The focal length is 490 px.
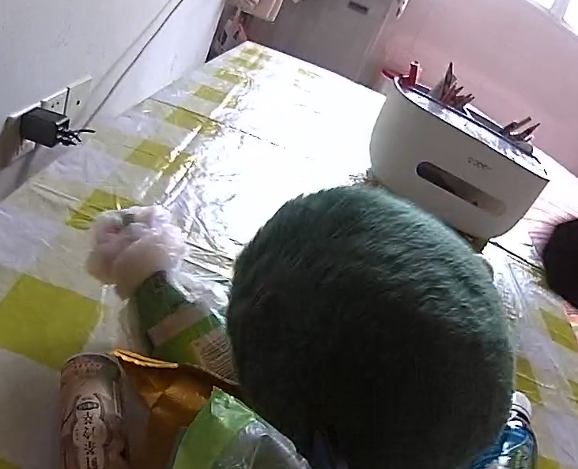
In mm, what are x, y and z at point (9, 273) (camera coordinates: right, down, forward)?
(-164, 17, 253)

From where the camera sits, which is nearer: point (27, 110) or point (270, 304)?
point (270, 304)

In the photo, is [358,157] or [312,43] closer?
[358,157]

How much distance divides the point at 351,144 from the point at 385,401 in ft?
1.86

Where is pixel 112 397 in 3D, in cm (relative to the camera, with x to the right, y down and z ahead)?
(-7.4, 6.7, 18.5)

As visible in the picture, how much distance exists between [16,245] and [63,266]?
37mm

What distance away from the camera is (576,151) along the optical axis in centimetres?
264.4

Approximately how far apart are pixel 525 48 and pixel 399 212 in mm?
2885

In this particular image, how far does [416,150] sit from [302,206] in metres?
0.39

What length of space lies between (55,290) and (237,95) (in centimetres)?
46.3

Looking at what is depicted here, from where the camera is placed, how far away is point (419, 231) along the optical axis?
13.7cm

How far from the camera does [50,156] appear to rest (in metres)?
0.80

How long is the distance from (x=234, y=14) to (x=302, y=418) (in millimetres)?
1952

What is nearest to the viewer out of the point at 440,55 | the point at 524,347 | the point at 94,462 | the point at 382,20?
the point at 94,462

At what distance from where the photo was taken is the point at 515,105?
2.61 m

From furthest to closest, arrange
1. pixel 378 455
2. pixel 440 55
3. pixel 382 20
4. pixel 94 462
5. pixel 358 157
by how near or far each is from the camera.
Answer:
pixel 440 55 > pixel 382 20 > pixel 358 157 > pixel 94 462 > pixel 378 455

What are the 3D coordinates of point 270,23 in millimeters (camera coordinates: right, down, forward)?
(-68, -935, 1999)

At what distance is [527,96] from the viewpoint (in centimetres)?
257.1

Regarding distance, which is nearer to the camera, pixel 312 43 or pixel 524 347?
pixel 524 347

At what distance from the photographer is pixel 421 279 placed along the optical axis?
0.12m

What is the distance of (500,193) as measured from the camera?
503mm

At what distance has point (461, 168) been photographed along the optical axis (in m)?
0.49

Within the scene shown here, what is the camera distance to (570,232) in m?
0.10
